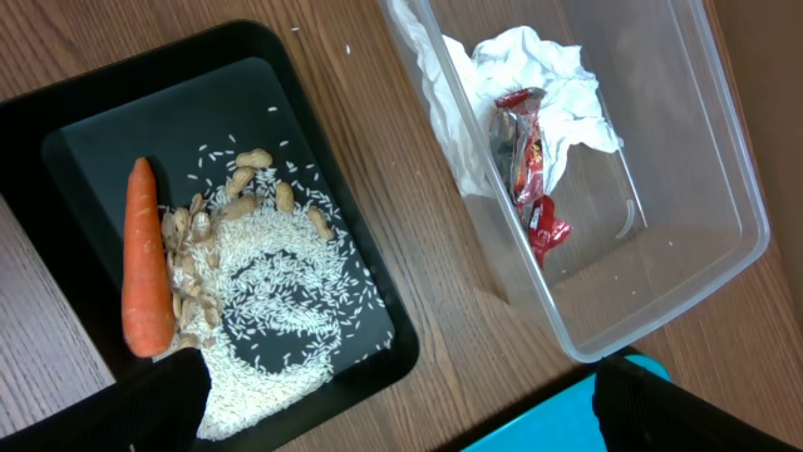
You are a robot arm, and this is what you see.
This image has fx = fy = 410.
whats the distance gripper tips -> the black tray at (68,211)
Give it in mm. Answer in a sentence.
Answer: The distance from the fingertips to the black tray is 293 millimeters.
Please estimate the fingertips' distance from the carrot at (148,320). Give it in mm. Answer in a sentence.
Answer: The separation between the fingertips and the carrot measures 243 millimeters.
